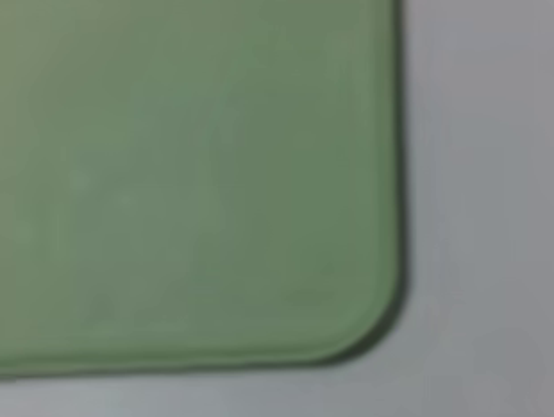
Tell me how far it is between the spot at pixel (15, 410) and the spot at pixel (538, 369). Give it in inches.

Approximately 7.5 inches

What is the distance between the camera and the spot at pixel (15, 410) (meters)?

Approximately 0.400 meters

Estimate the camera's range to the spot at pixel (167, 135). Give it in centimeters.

Approximately 41.0 centimeters

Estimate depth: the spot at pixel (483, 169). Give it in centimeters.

Approximately 40.3 centimeters

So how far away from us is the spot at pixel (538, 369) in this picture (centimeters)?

Approximately 39.1 centimeters

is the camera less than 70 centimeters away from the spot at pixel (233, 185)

Yep

